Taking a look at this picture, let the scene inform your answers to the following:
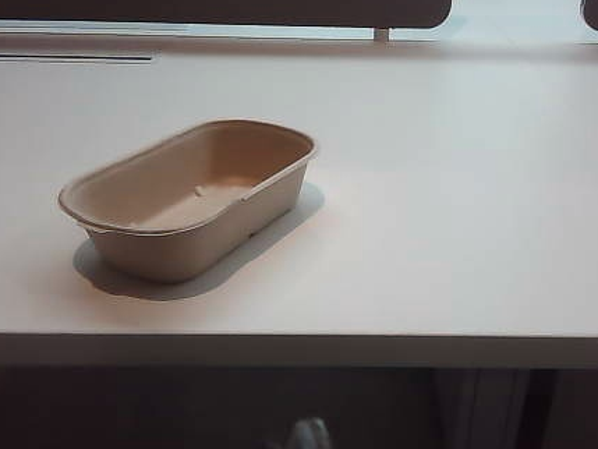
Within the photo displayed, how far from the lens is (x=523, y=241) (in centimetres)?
44.2

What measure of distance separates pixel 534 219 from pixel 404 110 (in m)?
0.252

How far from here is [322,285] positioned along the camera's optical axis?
15.79 inches

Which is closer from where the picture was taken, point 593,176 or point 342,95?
point 593,176

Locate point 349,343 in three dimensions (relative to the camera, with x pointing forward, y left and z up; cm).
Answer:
(36.3, -2.9, -6.8)

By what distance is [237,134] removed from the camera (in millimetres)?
520

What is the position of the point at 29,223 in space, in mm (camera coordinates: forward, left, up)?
(478, 194, 1)

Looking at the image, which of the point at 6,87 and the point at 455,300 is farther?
the point at 6,87

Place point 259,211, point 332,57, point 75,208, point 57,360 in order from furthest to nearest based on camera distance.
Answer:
point 332,57, point 259,211, point 75,208, point 57,360

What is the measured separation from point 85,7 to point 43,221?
0.582 meters

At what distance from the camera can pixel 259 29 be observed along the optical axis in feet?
3.168

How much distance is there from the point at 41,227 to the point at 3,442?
0.717m

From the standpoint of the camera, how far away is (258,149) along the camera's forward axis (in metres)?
0.518

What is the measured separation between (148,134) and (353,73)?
29.7 cm

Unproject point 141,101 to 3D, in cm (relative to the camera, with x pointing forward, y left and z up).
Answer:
(71.0, 17.3, 13.6)

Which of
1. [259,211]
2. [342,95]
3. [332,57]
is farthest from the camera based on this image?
[332,57]

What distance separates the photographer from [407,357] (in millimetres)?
365

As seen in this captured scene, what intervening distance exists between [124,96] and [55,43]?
0.271 meters

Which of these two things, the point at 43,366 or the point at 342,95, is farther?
the point at 342,95

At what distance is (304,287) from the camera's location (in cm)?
40.0

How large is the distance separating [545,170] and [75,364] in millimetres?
402

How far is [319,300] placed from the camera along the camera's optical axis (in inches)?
15.28

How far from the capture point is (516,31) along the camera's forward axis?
994 mm
